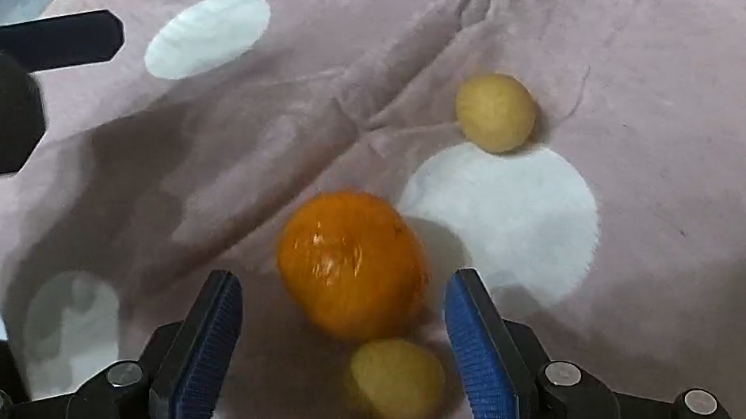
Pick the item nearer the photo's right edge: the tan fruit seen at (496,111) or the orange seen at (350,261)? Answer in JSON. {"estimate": "the tan fruit"}
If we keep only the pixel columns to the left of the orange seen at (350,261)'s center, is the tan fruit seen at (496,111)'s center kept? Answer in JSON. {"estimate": "no"}
